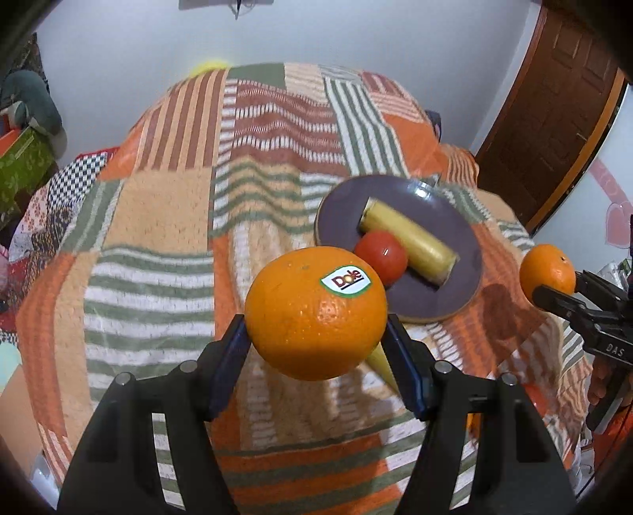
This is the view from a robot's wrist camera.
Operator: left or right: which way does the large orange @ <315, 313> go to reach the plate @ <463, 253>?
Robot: Right
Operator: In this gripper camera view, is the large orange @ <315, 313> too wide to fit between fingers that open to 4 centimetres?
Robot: Yes
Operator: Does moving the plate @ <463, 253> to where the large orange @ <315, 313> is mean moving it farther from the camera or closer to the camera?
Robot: Closer
